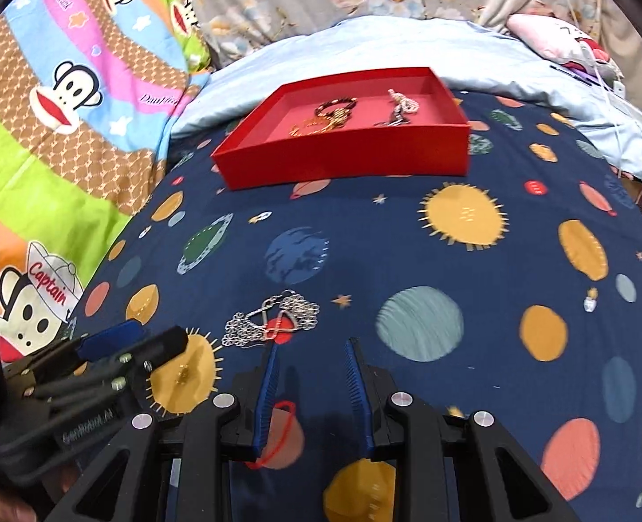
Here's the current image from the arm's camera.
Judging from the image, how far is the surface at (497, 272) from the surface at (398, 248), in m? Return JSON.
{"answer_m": 0.071}
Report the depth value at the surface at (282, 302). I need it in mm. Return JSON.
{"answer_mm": 181}
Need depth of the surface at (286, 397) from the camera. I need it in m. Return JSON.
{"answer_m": 0.140}
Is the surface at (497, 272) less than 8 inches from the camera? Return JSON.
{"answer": true}
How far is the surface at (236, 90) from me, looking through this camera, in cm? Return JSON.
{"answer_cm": 49.7}
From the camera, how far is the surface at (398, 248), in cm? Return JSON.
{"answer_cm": 18.5}
